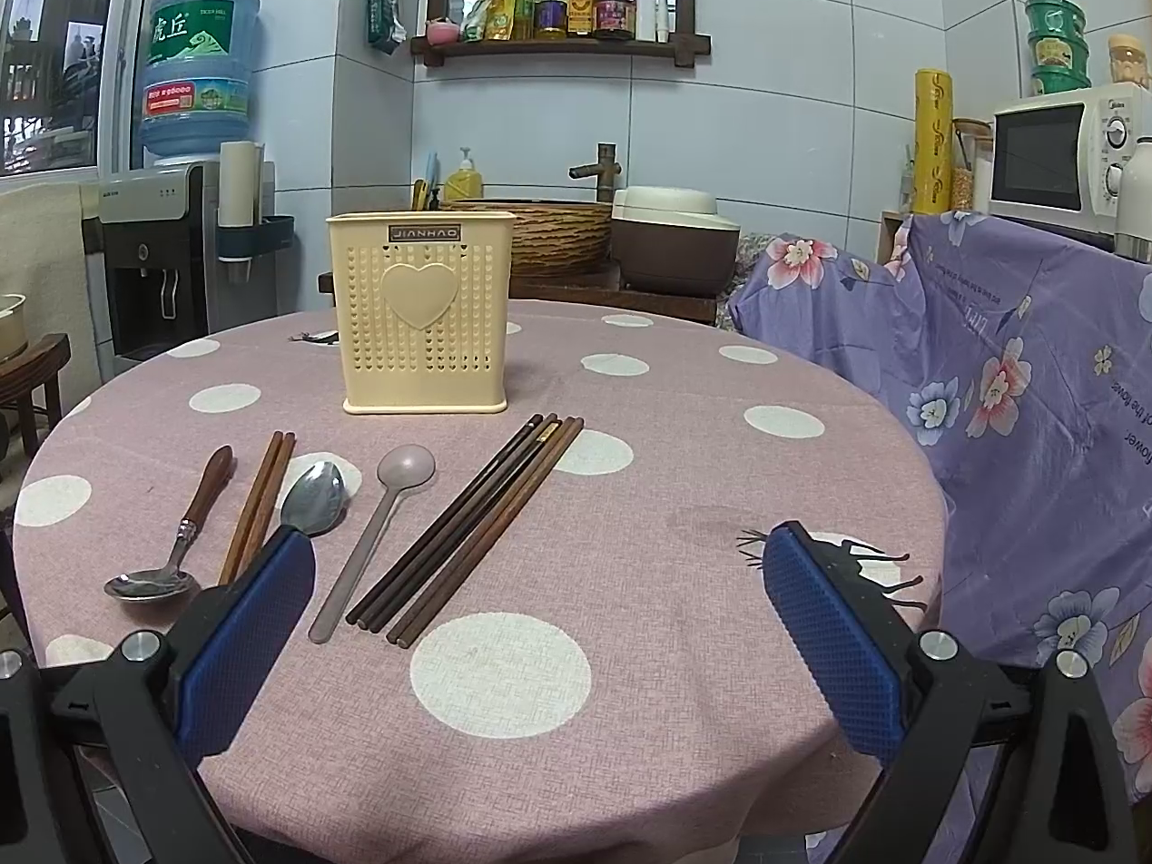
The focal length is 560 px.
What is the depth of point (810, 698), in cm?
17.4
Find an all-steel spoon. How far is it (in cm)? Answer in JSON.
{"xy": [314, 496], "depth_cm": 28.6}
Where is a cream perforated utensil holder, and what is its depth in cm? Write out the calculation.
Location: (420, 315)
Opposite edges: (421, 212), (423, 412)
Apparent span = sqrt((423 - 421)**2 + (412 - 212)**2) = 200 px
Actual span ~ 15.6 cm
Distance from the camera = focal length * actual span / apparent span = 560 * 15.6 / 200 = 43.7 cm
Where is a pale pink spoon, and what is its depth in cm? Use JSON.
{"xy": [408, 468], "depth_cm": 32.9}
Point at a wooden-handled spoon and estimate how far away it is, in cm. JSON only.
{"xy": [173, 546], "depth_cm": 24.2}
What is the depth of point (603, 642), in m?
0.214
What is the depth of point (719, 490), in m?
0.336
